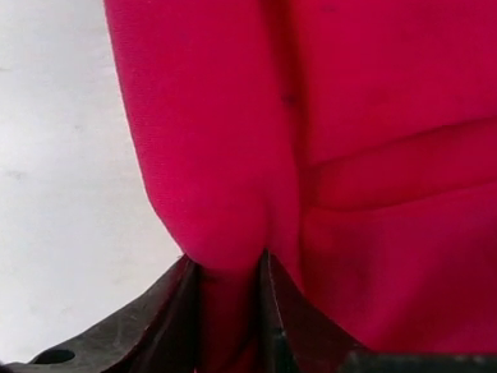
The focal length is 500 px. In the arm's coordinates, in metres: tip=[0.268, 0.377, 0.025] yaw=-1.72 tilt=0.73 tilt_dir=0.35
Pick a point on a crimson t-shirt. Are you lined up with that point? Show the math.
Crimson t-shirt: pixel (404, 92)
Where the gripper would land, going straight down: (230, 266)
Gap right in the image: about 0.045 m
Gap up in the image: about 0.051 m
Image right, in the arm's axes = (cos(yaw), sin(yaw)) = (cos(-1.72), sin(-1.72)) = (-0.149, -0.989)
Image up, in the arm's axes = (-sin(yaw), cos(yaw)) = (0.989, -0.149)
Move = gap right * image right + gap up * image up = 0.045 * (-0.149, -0.989) + 0.051 * (0.989, -0.149) = (0.044, -0.052) m
Goal = tip + move = (0.268, 0.377) + (0.044, -0.052) = (0.312, 0.325) m
Length of the move = sqrt(0.044^2 + (-0.052)^2) = 0.068 m
Lined up (within 0.02 m)? 0.068 >= 0.02, so no
